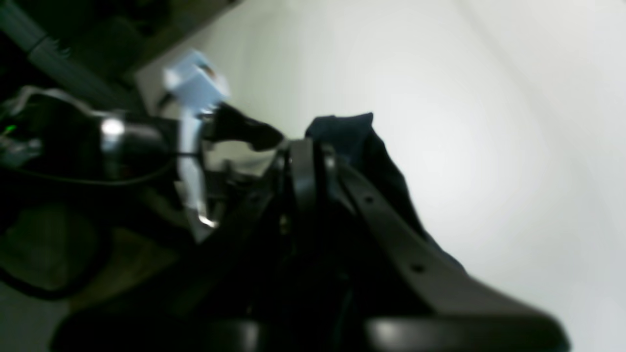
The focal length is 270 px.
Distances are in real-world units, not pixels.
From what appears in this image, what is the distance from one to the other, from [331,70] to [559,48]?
0.271 m

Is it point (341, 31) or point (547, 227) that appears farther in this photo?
point (341, 31)

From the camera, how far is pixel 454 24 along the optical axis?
0.364 meters

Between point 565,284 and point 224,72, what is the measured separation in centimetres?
49.9

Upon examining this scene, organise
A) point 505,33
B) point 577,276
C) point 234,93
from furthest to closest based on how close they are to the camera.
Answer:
1. point 234,93
2. point 505,33
3. point 577,276

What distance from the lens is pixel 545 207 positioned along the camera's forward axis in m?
0.236

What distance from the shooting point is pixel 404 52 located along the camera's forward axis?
0.365m

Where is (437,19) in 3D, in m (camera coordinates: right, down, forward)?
(0.174, -0.221, 0.376)

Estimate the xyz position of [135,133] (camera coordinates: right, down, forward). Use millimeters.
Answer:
(-152, -36, 227)

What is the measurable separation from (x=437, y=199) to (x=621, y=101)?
0.681 ft

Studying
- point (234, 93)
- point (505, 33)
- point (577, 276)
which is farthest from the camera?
point (234, 93)

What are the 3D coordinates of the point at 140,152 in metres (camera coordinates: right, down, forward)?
(-0.148, -0.021, 0.228)

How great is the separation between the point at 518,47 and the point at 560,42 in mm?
43

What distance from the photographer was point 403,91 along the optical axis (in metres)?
0.337

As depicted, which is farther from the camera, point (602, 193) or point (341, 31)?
point (341, 31)

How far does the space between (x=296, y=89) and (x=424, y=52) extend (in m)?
0.179

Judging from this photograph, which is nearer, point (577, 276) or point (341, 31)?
point (577, 276)

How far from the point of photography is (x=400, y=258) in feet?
0.200

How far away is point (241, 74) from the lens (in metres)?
0.438

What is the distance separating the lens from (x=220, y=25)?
0.526 m

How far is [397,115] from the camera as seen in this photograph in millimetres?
323

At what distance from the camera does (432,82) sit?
1.088ft

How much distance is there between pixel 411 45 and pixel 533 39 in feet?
0.461
